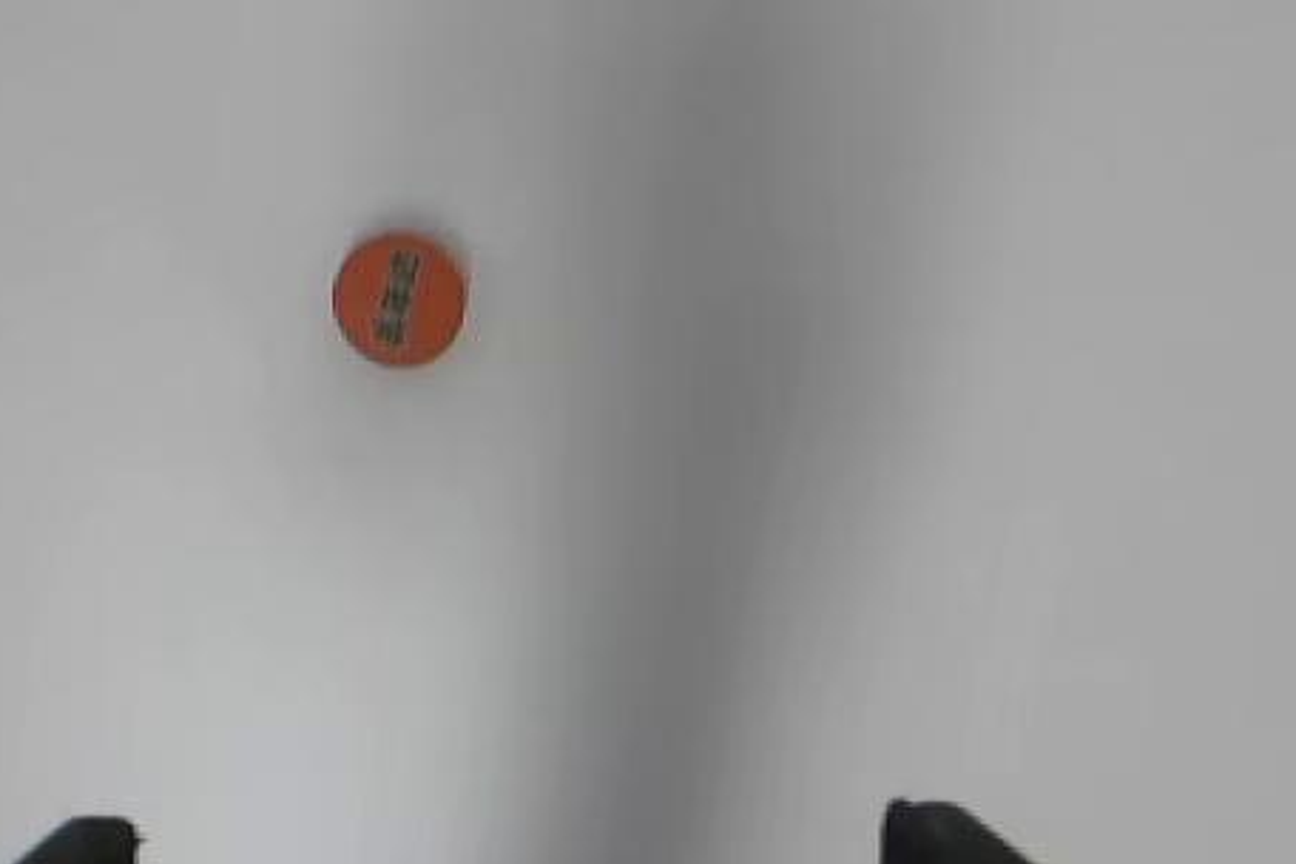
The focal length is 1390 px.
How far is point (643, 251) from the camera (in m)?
0.316
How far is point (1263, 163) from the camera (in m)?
0.319
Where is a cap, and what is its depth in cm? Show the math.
Pixel: (399, 299)
Edge pixels: (399, 228), (399, 368)
Apparent size = 368 - 228 = 140 px
Real size ≈ 3.0 cm
Distance = focal length · real size / apparent size = 1390 · 3.0 / 140 = 29.8 cm
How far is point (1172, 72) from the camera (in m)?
0.315
